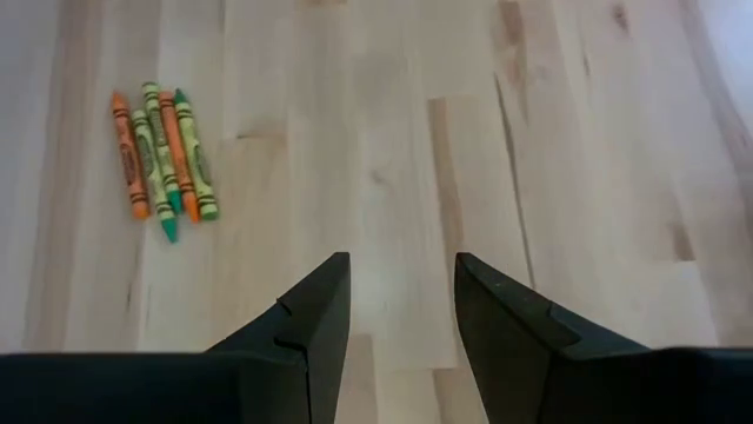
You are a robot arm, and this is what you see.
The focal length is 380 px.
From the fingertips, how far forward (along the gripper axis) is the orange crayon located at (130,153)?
0.138 m

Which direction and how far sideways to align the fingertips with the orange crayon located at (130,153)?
left 0.163 m

